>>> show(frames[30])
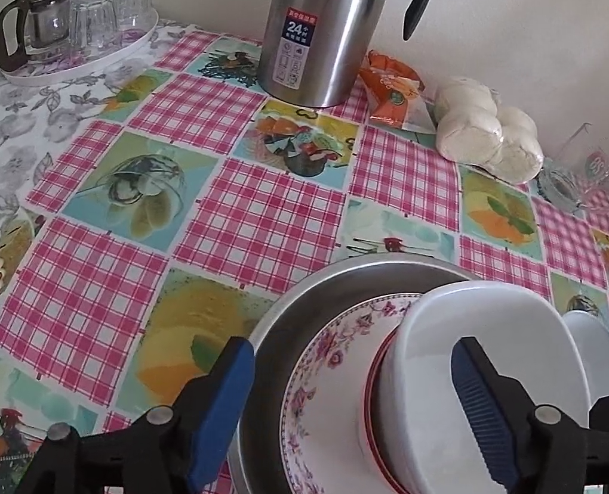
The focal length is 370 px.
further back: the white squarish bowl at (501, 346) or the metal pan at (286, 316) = metal pan
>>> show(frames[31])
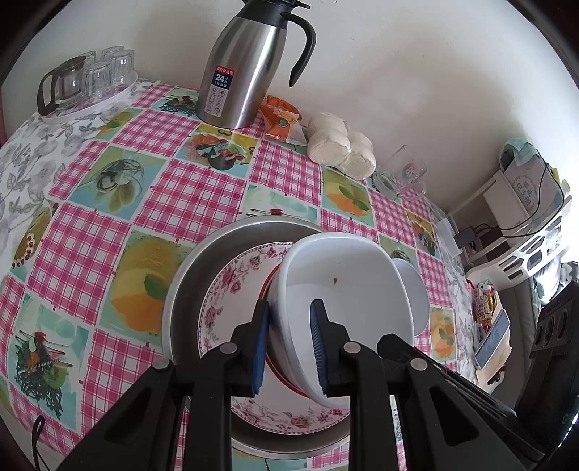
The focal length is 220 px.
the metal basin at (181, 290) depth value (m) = 0.158
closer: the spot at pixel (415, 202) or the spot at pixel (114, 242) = spot at pixel (114, 242)
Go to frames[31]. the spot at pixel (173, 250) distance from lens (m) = 0.225
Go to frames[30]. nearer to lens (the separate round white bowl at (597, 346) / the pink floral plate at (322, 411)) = pink floral plate
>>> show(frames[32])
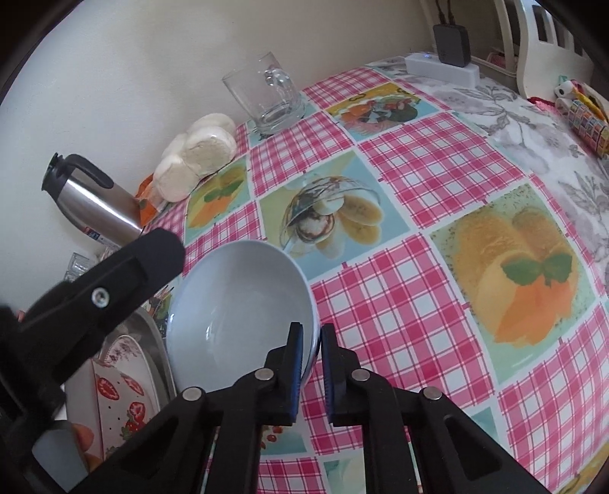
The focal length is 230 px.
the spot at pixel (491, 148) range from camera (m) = 0.151
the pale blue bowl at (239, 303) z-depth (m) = 0.155
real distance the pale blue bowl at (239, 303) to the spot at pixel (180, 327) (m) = 0.050
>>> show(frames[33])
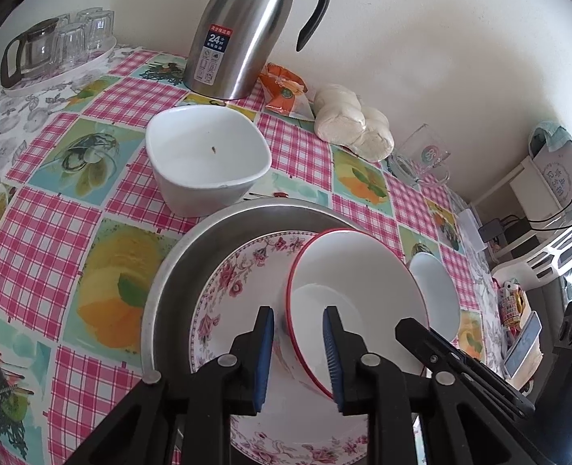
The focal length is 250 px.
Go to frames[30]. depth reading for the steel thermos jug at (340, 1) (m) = 0.318
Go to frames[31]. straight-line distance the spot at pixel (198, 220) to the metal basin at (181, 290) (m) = 0.121
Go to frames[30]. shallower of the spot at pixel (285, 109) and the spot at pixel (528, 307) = spot at pixel (528, 307)
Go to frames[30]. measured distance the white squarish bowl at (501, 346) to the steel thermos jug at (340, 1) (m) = 0.352
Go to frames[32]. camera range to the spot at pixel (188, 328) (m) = 0.151
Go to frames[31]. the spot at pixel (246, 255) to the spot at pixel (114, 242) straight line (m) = 0.160
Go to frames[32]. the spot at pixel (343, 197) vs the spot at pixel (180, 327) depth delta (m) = 0.050
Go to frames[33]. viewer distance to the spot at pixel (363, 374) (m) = 0.069
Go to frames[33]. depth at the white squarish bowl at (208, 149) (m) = 0.262
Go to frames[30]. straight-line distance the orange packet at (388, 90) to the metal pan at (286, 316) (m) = 0.323
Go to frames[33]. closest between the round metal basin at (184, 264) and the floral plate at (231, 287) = round metal basin
